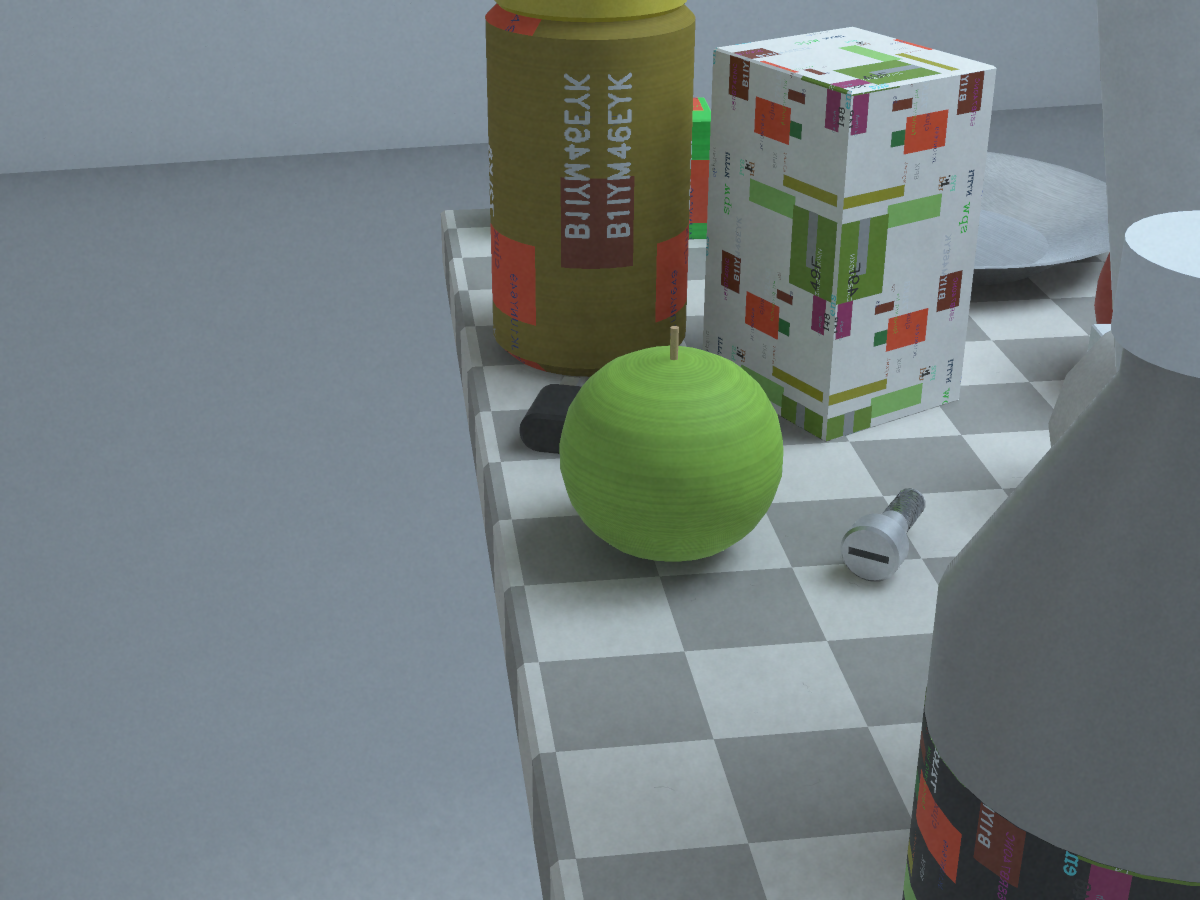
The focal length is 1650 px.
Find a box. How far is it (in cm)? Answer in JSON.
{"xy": [844, 222], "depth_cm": 55.6}
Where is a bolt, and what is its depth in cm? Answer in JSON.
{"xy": [882, 538], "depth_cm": 49.8}
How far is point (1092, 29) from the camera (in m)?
3.67
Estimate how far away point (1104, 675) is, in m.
0.22
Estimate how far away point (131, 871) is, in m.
1.44
